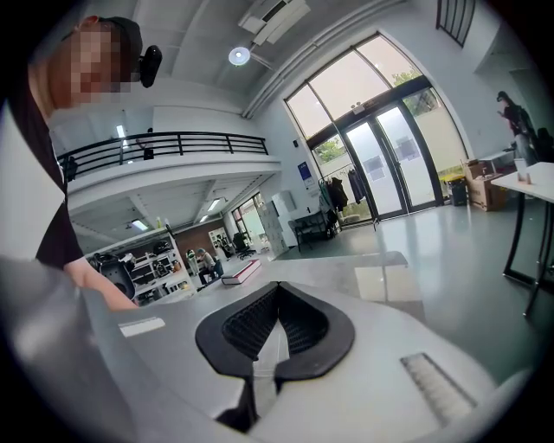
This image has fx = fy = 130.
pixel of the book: (238, 271)
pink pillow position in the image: No pink pillow in this image
